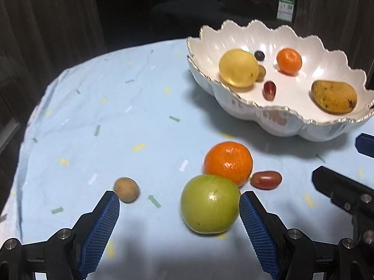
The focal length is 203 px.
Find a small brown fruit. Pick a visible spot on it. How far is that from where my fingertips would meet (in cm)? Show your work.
Where the fingertips would meet: at (179, 193), depth ≈ 13.1 cm
Small brown fruit: at (126, 190), depth ≈ 17.1 cm
Ahead = object depth - fingertip depth = 17.1 - 13.1 = 4.0 cm
Right of the fingertips ≈ -4.6 cm
Down from the fingertips ≈ 0.8 cm
Straight-line distance = √(ahead² + right² + down²) = √(4.0² + (-4.6)² + 0.8²) = 6.1 cm
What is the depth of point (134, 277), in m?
0.132
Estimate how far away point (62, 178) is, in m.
0.196
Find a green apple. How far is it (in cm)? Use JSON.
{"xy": [210, 204], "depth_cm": 13.5}
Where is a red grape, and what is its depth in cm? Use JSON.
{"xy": [266, 180], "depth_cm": 17.6}
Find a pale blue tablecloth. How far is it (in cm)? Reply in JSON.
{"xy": [103, 122], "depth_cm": 25.2}
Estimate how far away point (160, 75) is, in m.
0.322
